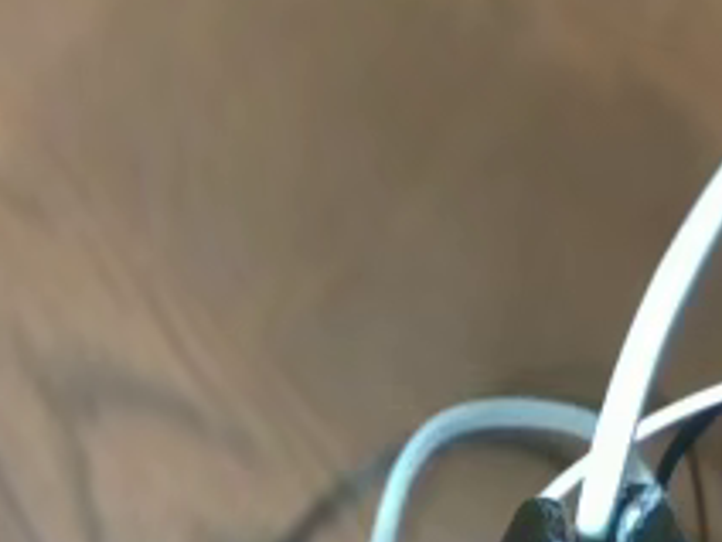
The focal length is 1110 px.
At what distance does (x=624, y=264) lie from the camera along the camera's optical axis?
0.36 metres

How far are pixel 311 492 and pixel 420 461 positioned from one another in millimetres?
40

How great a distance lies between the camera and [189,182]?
453mm

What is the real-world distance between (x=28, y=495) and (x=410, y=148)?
0.19 metres

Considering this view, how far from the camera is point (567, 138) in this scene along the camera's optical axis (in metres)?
0.39

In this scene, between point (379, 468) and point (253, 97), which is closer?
point (379, 468)

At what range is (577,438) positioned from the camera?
0.35m

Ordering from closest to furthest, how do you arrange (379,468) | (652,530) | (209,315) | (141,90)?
(652,530) < (379,468) < (209,315) < (141,90)

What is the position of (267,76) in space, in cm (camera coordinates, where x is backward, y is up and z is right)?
(-45.5, 7.8, -3.6)

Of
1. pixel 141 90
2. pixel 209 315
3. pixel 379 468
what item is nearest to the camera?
pixel 379 468

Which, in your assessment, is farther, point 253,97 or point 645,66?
point 253,97

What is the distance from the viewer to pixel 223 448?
405mm

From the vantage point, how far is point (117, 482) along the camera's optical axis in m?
0.42

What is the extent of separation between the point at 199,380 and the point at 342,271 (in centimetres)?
6.5

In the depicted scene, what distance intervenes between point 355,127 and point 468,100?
4.5cm

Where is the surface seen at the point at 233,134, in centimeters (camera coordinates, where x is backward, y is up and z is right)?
(-45.2, 5.4, -4.8)

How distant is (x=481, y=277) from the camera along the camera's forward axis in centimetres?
38.5

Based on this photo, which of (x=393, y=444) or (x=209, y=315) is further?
(x=209, y=315)

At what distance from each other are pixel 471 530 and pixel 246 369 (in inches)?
4.10

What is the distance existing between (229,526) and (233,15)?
209 mm

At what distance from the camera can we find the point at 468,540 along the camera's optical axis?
357 mm

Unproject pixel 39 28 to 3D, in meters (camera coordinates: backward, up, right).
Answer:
(-0.518, 0.108, -0.139)

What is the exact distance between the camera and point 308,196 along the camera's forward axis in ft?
1.40
